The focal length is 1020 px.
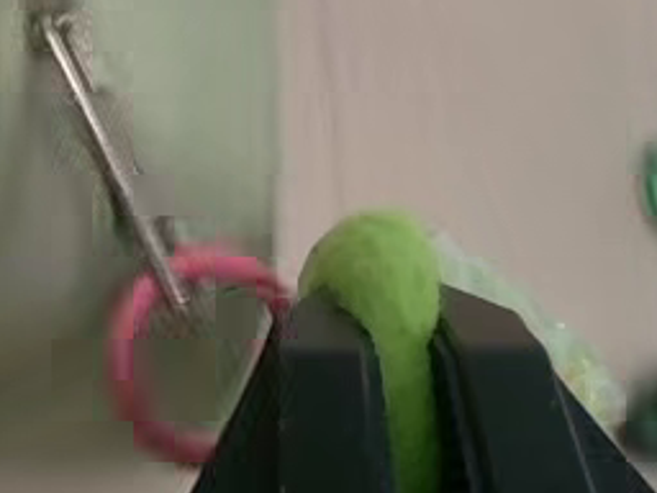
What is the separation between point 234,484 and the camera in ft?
0.232

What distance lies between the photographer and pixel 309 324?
8.3cm

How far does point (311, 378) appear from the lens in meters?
0.074

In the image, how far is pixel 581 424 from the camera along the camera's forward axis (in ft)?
0.252

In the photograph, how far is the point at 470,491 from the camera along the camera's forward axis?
2.68 inches

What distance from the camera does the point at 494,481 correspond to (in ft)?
0.221

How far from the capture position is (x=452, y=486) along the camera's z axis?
0.072 metres
